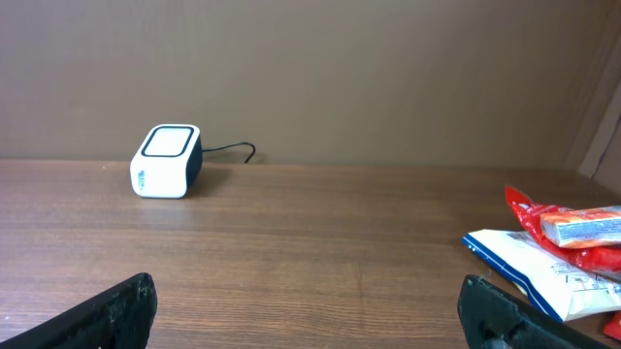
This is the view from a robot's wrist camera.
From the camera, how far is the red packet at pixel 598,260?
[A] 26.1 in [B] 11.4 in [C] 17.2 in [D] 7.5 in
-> B
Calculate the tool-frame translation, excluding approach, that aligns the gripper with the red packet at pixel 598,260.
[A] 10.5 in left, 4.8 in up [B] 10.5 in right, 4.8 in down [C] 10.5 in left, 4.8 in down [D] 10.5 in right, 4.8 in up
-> B
